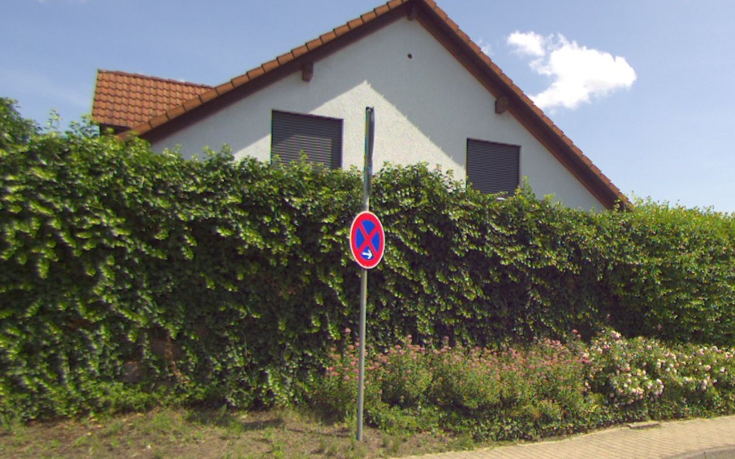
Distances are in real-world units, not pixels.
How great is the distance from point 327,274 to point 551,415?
10.7 ft

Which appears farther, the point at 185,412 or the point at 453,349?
the point at 453,349

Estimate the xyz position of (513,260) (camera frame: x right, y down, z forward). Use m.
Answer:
(2.04, 0.40, 9.35)

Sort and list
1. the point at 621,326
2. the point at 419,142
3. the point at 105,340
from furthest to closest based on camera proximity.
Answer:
the point at 419,142, the point at 621,326, the point at 105,340

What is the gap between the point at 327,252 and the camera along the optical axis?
8.67 meters

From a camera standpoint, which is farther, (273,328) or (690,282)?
(690,282)

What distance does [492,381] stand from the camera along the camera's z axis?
26.6 feet

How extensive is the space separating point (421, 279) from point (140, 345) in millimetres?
3368

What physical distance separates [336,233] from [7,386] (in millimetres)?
3661

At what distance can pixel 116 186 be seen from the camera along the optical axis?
785 centimetres

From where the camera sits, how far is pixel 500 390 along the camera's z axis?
8004 millimetres

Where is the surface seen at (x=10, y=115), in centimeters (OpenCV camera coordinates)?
(-362, -110, 799)

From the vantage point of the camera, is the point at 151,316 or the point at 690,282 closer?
the point at 151,316

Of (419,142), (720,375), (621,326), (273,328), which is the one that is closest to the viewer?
(273,328)

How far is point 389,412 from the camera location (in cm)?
770

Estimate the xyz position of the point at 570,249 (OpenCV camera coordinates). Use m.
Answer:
(3.00, 0.27, 9.81)

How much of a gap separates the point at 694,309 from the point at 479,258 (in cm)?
378

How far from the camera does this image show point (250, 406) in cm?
828

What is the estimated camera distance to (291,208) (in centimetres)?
841

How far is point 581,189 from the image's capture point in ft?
53.4

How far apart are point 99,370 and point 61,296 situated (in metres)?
0.84

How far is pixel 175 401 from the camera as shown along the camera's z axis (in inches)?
317

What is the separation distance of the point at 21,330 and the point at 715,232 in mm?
9650
